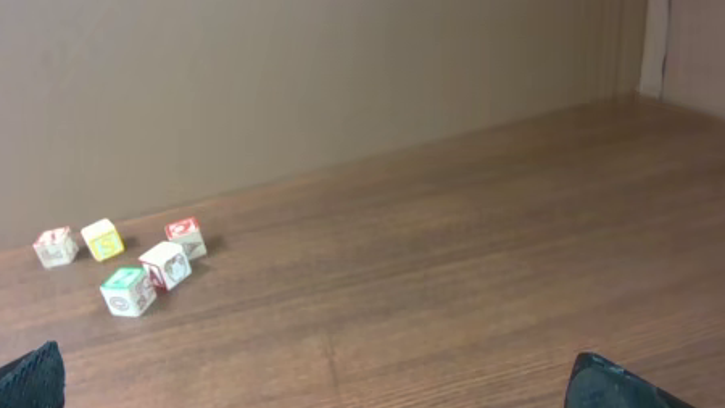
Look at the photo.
closer to camera: the spot at [476, 13] or the spot at [527, 189]?
The spot at [527, 189]
closer to camera: the spot at [450, 370] or the spot at [207, 307]?
The spot at [450, 370]
i need the depth for the spot at [661, 145]
Measure in inches. Roughly is fine.
22in
Report the depth value at the spot at [311, 141]. Measure in inches. Roughly is fine.
25in
How far do you reckon the spot at [661, 145] is from the spot at [207, 307], in inches? Roughly is fine.
19in
Compute the depth of the spot at [537, 173] in camera coordinates. Measure in inches. Roughly is fine.
22in
Length of the straight line joining the spot at [450, 370] and the spot at [476, 13], in inches? Roughly is fine.
17in
Determine the distance from the spot at [537, 173] to the spot at [311, 141]. Measure in inches. Roughly is fine.
10in
